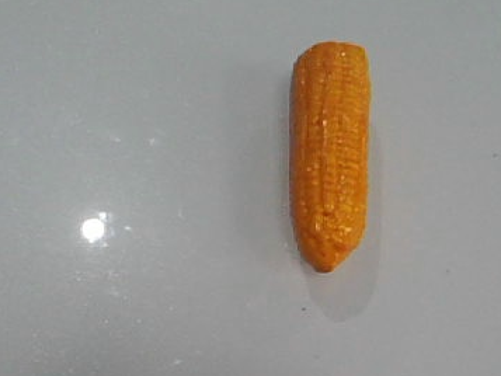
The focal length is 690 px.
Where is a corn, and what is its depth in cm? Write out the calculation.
Location: (331, 150)
Opposite edges: (289, 155), (368, 158)
Size in the image = √((368 − 289)² + (158 − 155)²) = 79 px
Actual size ≈ 4.0 cm
Distance = focal length × actual size / size in the image = 690 × 4.0 / 79 = 34.9 cm
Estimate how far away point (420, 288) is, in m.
0.356
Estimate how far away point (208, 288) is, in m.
0.353
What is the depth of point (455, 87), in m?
0.421
